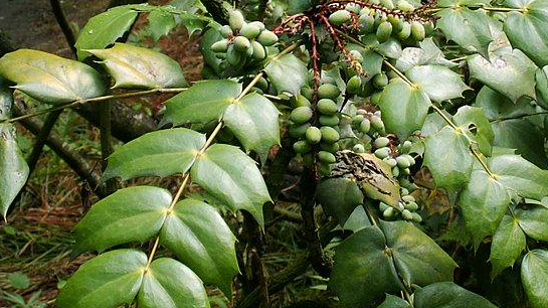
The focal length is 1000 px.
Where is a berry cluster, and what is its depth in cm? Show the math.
Pixel: (316, 123)
Edges: (321, 170), (324, 75)
Size in pixels = sqrt((324 - 321)^2 + (170 - 75)^2) = 95 px
Physical size ≈ 8.5 cm
Depth = focal length * physical size / size in pixels = 1000 * 8.5 / 95 = 89.5 cm
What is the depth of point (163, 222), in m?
0.812
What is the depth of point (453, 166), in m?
0.891
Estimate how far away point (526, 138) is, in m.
1.175
